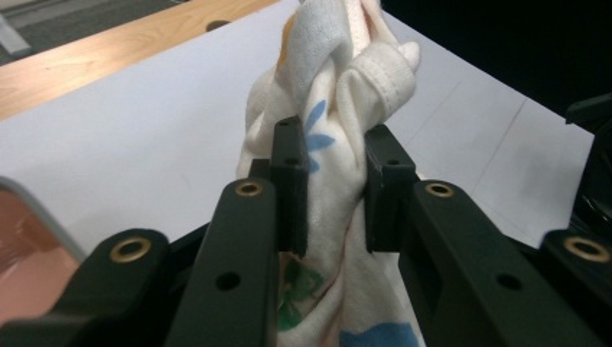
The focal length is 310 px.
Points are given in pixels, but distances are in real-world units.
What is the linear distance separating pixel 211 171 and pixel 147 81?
0.467ft

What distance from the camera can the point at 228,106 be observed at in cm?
35.8

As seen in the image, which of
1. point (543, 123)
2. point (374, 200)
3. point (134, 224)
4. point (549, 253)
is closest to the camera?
point (549, 253)

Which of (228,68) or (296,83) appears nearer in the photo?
(296,83)

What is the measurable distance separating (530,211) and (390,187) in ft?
1.209

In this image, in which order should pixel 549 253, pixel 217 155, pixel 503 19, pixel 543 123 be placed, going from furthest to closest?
pixel 503 19 > pixel 543 123 > pixel 217 155 > pixel 549 253

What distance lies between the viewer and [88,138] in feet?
0.986

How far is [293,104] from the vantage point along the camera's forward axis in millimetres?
103

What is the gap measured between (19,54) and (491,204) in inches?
59.39

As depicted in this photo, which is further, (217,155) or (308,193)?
(217,155)

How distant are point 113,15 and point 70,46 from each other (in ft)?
3.976

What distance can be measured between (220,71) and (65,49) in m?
0.195

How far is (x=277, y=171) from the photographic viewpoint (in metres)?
0.083

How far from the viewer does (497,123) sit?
43.6cm

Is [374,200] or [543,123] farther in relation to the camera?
[543,123]

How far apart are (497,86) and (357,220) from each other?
1.669ft

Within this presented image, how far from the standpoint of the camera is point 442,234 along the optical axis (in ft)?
0.212

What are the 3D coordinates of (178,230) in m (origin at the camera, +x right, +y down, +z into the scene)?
(-0.109, 0.050, 0.269)

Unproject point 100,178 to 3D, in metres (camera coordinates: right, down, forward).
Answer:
(-0.185, 0.005, 0.281)

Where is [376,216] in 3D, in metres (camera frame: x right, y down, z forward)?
(0.020, 0.012, 0.087)

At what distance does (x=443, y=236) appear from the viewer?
0.064 metres

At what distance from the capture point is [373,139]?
9.6 cm

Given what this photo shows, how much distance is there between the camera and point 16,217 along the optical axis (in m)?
0.203
